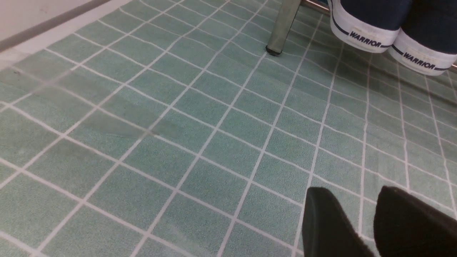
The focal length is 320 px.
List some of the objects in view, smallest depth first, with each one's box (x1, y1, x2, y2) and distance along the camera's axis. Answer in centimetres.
1. navy and white shoe: [328, 0, 412, 53], 28.9 cm
2. navy and white shoe: [388, 0, 457, 76], 29.0 cm
3. metal rack: [266, 0, 457, 73], 34.7 cm

